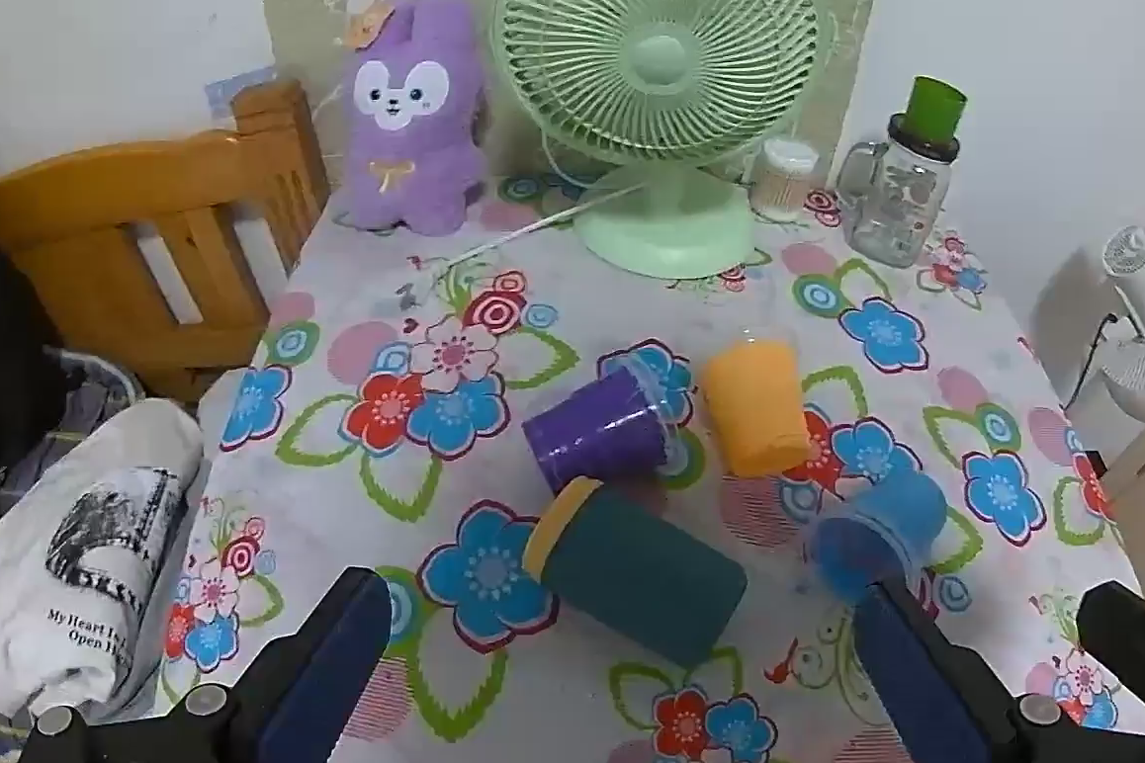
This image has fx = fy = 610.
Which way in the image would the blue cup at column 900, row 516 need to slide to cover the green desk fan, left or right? left
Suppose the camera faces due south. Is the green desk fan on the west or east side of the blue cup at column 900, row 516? east
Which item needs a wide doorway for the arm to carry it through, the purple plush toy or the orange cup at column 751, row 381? the purple plush toy
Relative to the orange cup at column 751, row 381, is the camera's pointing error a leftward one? yes
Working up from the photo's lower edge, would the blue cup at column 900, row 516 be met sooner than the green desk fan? yes
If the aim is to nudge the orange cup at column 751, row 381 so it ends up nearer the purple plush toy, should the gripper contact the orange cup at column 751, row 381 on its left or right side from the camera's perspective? right
